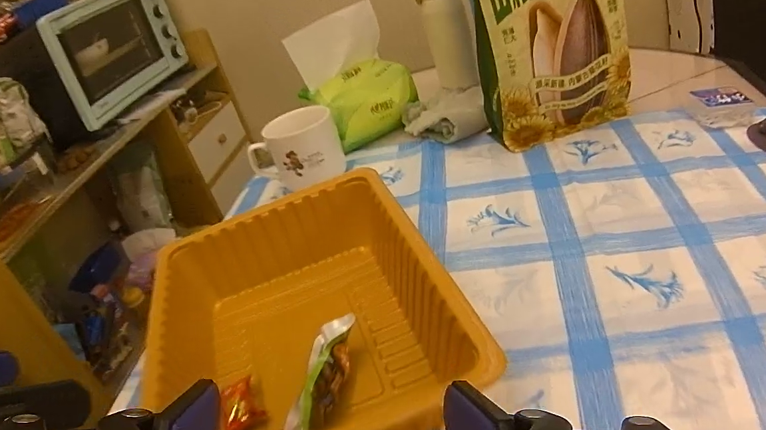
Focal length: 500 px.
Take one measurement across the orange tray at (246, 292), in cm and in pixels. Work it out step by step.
Actual span ≈ 21.5 cm
Edges: (143, 400), (450, 276)
Span in pixels = √((450 − 143)² + (400 − 276)²) = 331 px
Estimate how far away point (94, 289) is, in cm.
104.4
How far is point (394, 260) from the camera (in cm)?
39.0
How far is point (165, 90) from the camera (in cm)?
118.0
